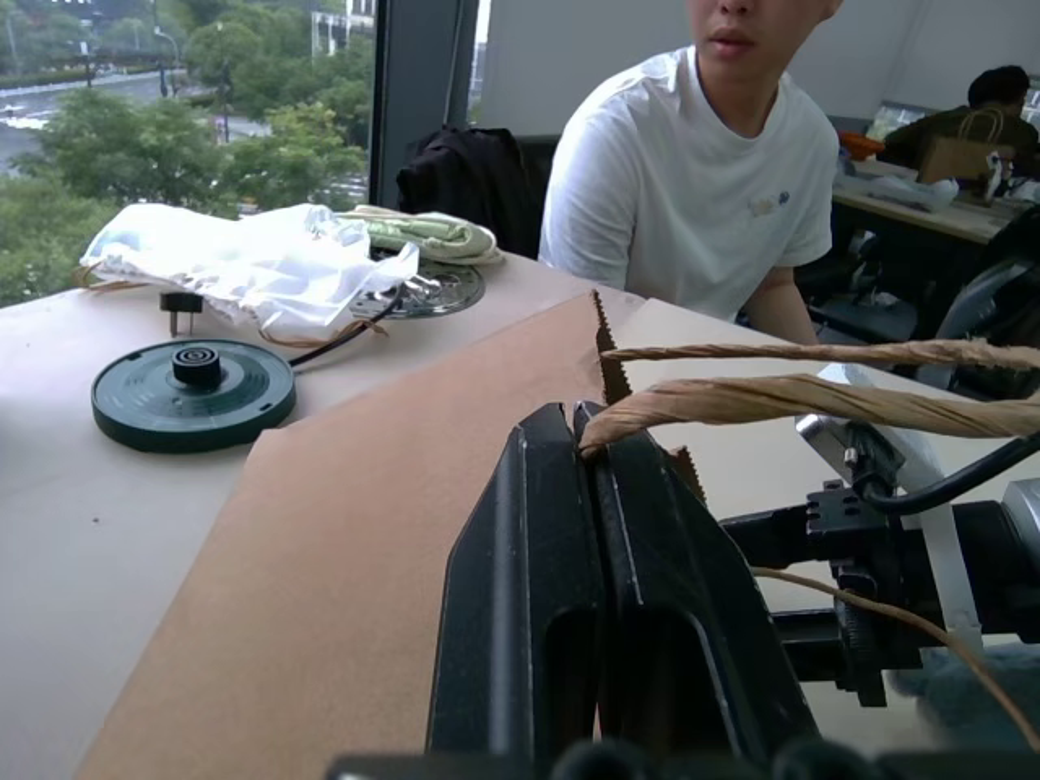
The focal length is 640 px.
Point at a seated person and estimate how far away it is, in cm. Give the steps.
Pixel: (699, 181)
Endpoints: (563, 133), (836, 173)
Size in pixels = √((836 − 563)² + (173 − 133)²) = 276 px
Actual size ≈ 39.3 cm
Depth = focal length × actual size ÷ size in pixels = 640 × 39.3 ÷ 276 = 91.1 cm
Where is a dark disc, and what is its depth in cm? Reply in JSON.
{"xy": [192, 392], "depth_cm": 41.5}
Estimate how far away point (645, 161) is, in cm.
82.6
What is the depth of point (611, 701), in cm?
6.4
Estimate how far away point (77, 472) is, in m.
0.359
